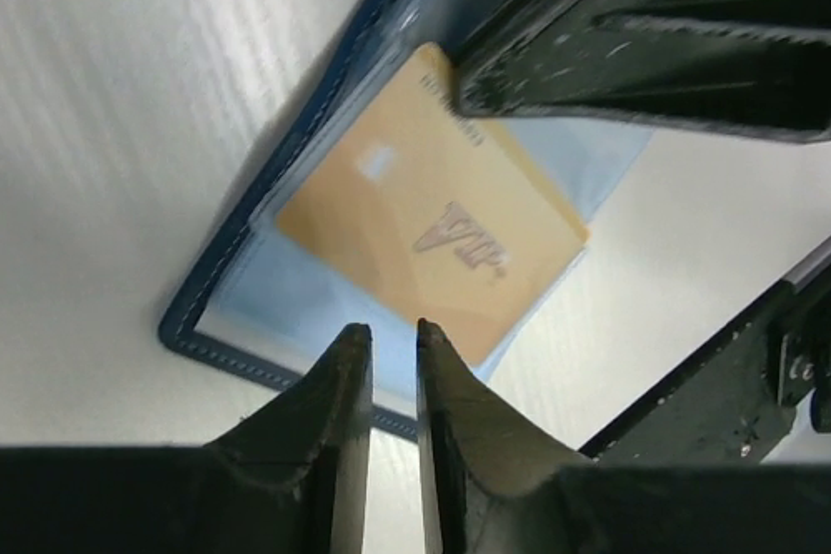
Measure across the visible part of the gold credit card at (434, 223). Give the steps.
Real size ≈ 5.4 cm
Edge pixels: (373, 295), (510, 136)
Size in the image = √((510 - 373)² + (295 - 136)²) = 210 px
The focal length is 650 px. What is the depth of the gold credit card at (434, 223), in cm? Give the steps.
Depth = focal length × real size / size in the image = 650 × 5.4 / 210 = 16.7 cm
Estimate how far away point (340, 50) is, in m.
0.15
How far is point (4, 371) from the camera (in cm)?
13.1
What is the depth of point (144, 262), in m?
0.14
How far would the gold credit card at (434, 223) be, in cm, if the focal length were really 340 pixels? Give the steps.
Depth = focal length × real size / size in the image = 340 × 5.4 / 210 = 8.7 cm
